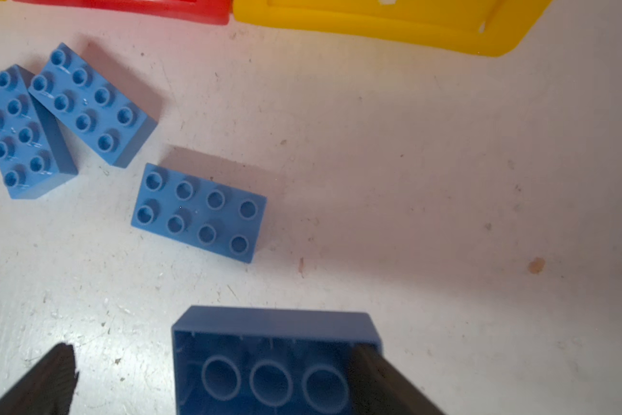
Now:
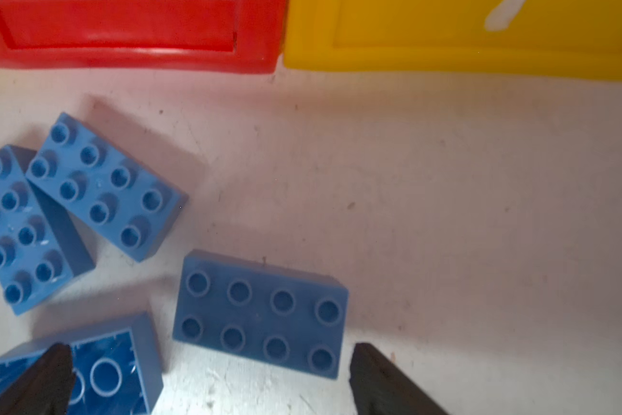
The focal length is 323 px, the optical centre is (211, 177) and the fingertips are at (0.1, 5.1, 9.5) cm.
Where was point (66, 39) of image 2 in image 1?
out of view
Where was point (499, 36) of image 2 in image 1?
[390, 9]
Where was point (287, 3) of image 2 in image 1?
out of view
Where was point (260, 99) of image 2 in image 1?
[222, 51]
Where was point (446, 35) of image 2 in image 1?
[352, 5]
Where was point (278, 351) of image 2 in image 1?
[207, 236]
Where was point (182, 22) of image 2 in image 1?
out of view
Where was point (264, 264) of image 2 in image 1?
[210, 180]
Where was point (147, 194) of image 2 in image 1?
[121, 111]
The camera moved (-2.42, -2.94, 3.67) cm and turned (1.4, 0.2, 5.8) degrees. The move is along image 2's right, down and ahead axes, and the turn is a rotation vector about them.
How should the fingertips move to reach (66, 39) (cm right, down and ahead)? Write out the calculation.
In image 1: out of view, so can't triangulate
Depth by eye ~ 12.9 cm
Right of the camera ~ -5.8 cm
Down from the camera ~ -5.2 cm
Offset = (right, down, depth) - fingertips = (-5.8, -5.2, 12.9) - (0.1, 5.1, 9.5) = (-5.9, -10.3, 3.4) cm
Is that point where the fingertips would close? no
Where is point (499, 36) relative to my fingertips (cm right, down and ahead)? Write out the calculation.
In image 1: (390, 9)
Lens distortion: small
Corrected for the turn = (390, 9) rotated by (-1.4, -0.2, -5.8) degrees = (369, 2)
Disparity in x = 369 - 499 = -130 px
Pixels from centre = 369 - 211 = 158 px
Depth = (focal length * move right - pixels from centre * move ahead) / disparity = (323 * (-2.42) - 158 * 3.67) / (-130) = (-781.66 - 579.86) / (-130) = -1361.52 / (-130) = 10.5 cm
Right of the camera ~ 9.4 cm
Down from the camera ~ -4.3 cm
Offset = (right, down, depth) - fingertips = (9.4, -4.3, 10.5) - (0.1, 5.1, 9.5) = (9.3, -9.4, 1.0) cm
Is that point where the fingertips would close? no
